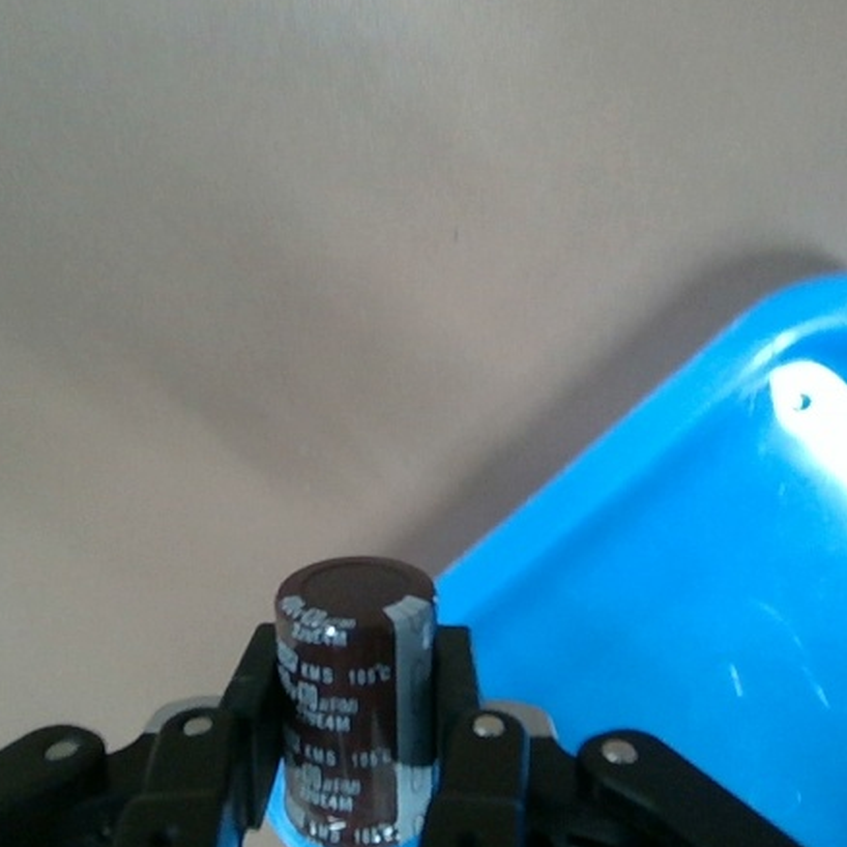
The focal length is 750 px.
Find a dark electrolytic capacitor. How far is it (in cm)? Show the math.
Pixel: (356, 615)
Opposite edges: (289, 704), (432, 704)
Apparent size = 432 - 289 = 143 px
Actual size: about 2.6 cm
Distance from the camera = focal length * actual size / apparent size = 750 * 2.6 / 143 = 13.6 cm
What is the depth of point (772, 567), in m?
0.235
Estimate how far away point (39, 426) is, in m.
0.283
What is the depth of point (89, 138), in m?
0.256
